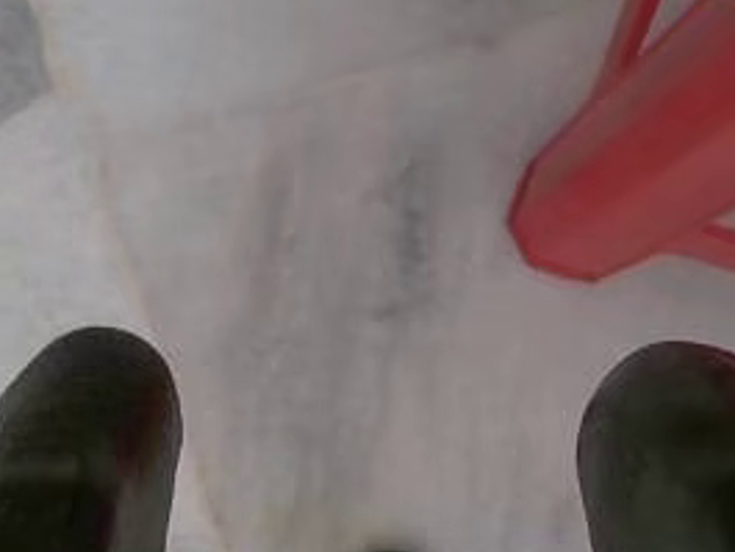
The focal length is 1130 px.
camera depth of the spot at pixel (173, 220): 27.0 inches
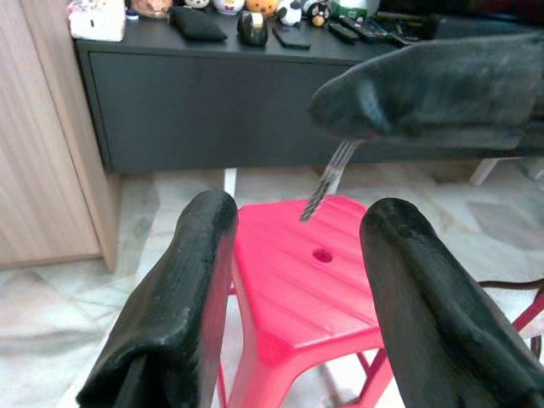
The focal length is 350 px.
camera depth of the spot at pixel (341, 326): 18.4 inches
